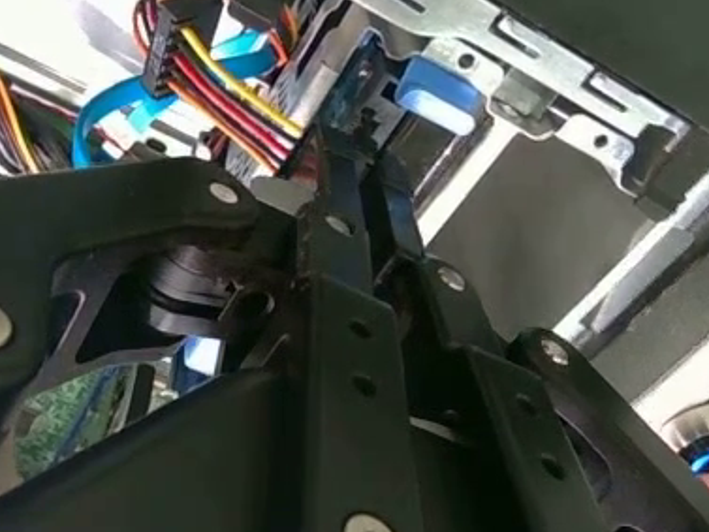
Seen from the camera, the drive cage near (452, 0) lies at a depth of 13.2 cm.
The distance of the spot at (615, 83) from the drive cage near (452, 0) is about 3.6 cm.
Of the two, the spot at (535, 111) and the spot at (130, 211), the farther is the spot at (535, 111).
